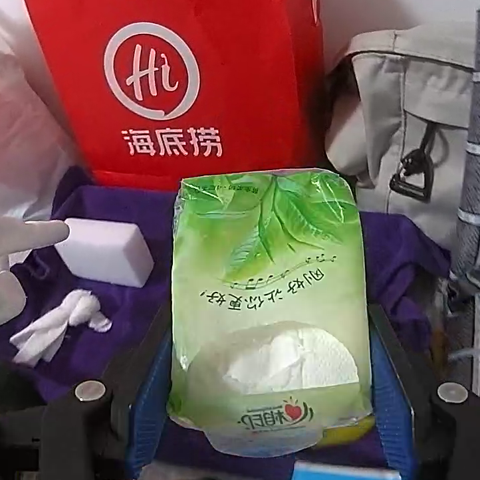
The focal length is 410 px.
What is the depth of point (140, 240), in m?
0.321
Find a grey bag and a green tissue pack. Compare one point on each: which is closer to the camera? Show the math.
Grey bag: at (397, 136), depth ~ 30.3 cm
Green tissue pack: at (268, 289), depth ~ 10.6 cm
Compare the depths: 10.6 < 30.3
Answer: green tissue pack
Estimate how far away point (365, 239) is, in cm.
31.9
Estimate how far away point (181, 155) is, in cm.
34.5
